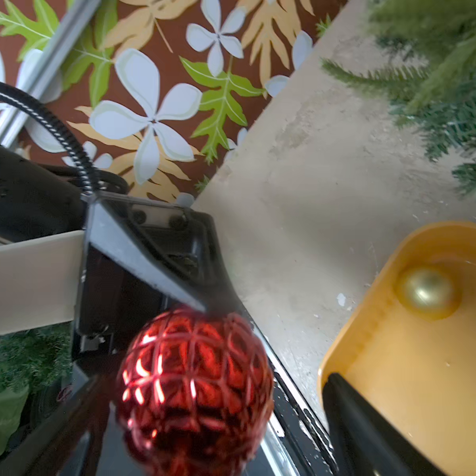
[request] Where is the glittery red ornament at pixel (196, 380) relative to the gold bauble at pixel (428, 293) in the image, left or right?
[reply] left
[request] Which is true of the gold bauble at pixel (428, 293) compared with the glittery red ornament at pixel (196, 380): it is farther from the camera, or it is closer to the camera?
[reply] farther
